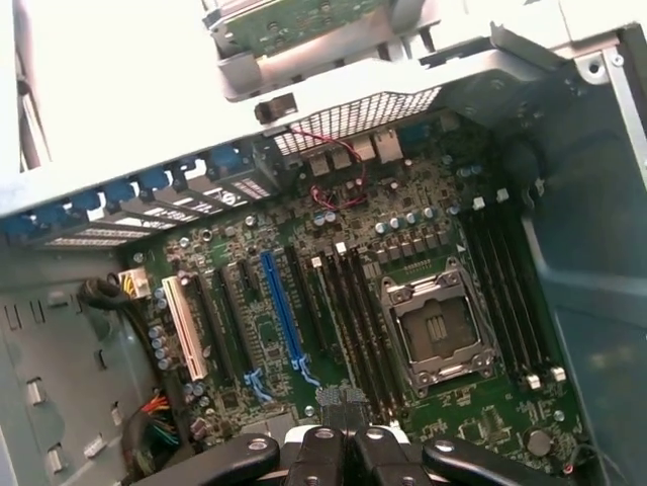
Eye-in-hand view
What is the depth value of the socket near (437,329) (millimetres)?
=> 328 mm
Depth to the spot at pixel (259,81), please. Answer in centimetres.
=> 34.8 cm
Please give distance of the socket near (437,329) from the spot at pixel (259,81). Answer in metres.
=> 0.261 m
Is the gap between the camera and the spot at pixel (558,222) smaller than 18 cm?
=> No
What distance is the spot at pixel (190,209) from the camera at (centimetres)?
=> 28.4 cm
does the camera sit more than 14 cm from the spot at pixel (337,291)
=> Yes
